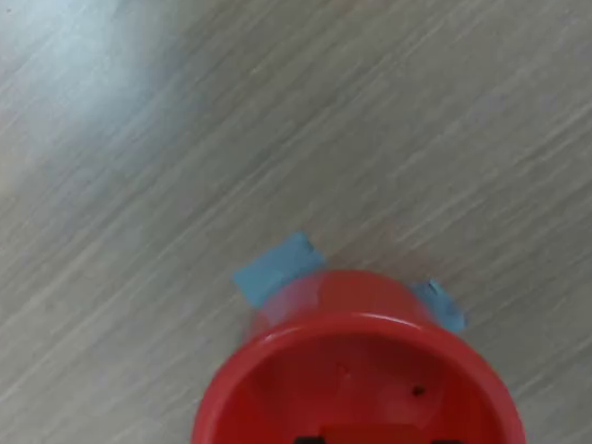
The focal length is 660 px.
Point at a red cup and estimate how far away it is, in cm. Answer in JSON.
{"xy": [344, 349], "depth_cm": 25.6}
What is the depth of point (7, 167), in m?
0.256
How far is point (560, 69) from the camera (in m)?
0.228
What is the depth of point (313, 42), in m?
0.234
